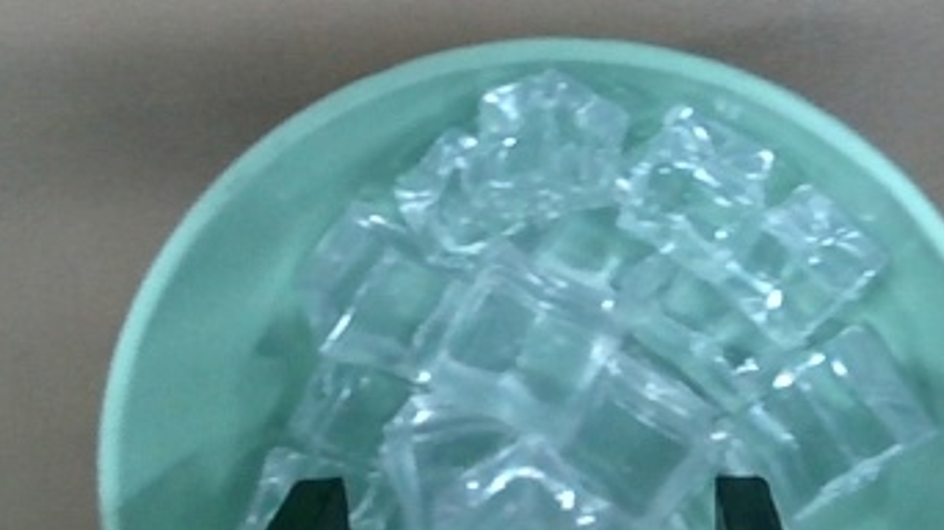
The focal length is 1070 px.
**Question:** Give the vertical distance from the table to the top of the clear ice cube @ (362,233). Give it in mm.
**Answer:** 24

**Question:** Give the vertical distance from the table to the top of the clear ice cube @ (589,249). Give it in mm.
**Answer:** 26

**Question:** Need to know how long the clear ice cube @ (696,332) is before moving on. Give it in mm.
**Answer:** 29

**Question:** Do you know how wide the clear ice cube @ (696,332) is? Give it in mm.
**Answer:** 17

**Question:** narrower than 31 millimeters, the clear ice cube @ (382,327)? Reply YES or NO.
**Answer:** YES

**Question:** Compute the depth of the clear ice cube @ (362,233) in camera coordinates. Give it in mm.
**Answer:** 175

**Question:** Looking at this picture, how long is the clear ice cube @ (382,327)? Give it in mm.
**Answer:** 21

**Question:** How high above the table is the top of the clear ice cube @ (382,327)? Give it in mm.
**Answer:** 25

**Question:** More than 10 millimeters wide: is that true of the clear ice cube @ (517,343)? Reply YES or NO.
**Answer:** YES

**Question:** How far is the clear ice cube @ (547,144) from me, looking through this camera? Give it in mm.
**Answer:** 167

